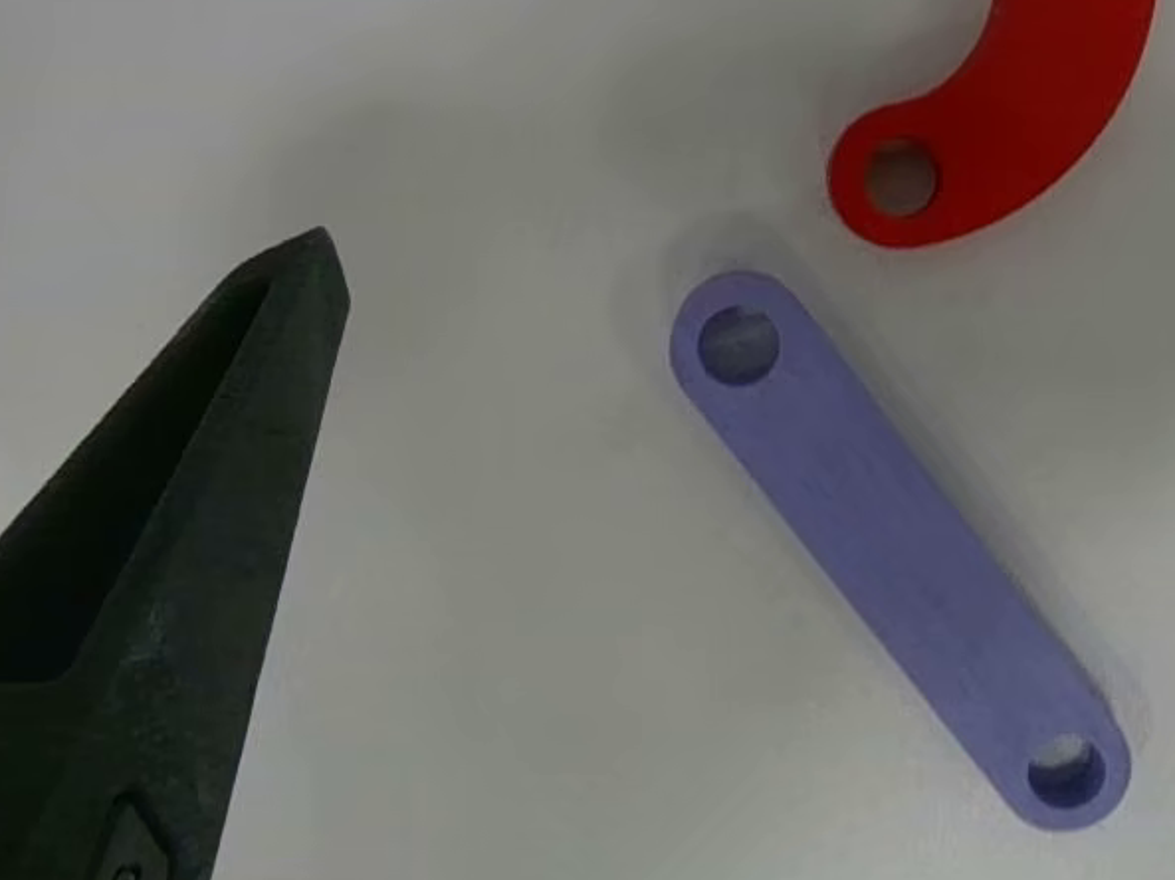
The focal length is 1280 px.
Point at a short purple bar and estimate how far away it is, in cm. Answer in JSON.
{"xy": [900, 546], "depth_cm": 16.3}
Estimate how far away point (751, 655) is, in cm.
17.2
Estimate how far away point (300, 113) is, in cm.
16.4
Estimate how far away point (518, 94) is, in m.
0.163
